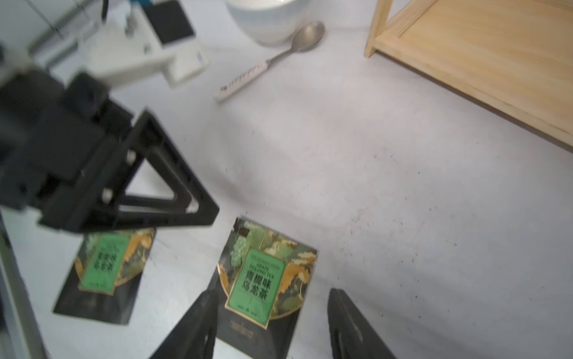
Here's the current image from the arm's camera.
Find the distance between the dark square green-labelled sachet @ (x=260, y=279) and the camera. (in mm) About 187 millimeters
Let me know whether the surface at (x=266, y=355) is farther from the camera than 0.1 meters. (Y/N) Y
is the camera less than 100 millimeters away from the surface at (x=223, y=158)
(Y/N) N
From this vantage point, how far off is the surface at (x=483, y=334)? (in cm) About 16.7 centimeters
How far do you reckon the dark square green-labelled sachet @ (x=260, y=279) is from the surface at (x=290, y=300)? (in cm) About 3.0 centimeters
